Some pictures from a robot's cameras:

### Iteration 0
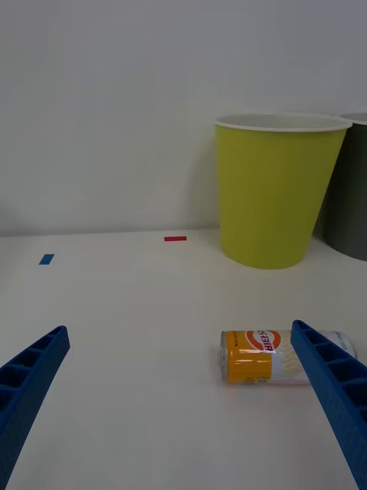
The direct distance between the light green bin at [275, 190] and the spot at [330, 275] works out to 18.0 centimetres.
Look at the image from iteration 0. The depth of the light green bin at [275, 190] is 43.2 centimetres.
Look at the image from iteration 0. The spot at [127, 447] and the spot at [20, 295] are 30.3 centimetres apart.

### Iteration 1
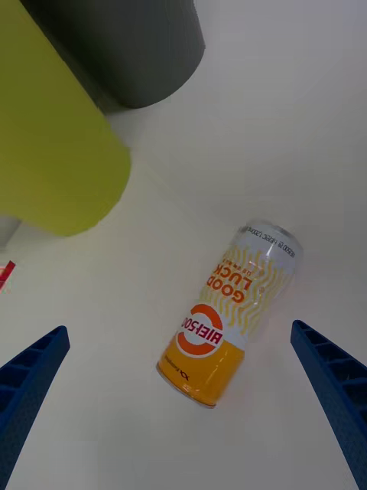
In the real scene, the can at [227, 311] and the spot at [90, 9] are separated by 32.2 centimetres, point to point.
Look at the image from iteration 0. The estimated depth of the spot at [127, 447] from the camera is 26.0 centimetres.
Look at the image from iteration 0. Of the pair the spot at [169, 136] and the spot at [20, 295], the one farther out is the spot at [169, 136].
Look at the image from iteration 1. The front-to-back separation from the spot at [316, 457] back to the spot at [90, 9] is 11.1 centimetres.
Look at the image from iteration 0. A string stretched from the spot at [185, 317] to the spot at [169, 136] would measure 34.1 centimetres.
